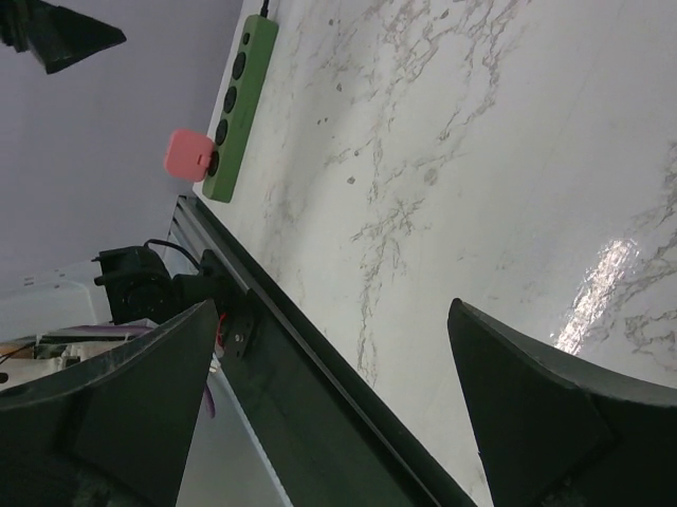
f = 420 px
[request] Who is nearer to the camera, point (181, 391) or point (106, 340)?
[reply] point (181, 391)
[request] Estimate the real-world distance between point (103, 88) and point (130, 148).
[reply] approximately 100 millimetres
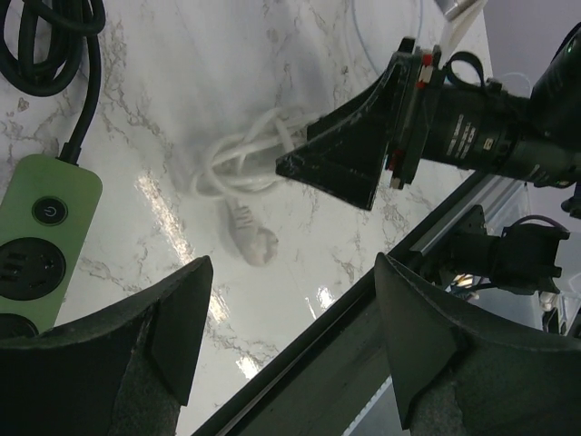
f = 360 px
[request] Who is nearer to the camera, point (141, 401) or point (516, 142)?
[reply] point (141, 401)
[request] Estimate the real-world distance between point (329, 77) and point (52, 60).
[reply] approximately 250 millimetres
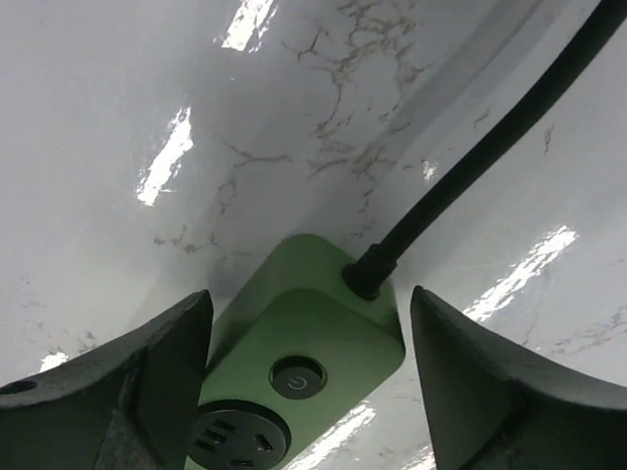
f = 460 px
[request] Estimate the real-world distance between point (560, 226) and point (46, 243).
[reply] approximately 167 millimetres
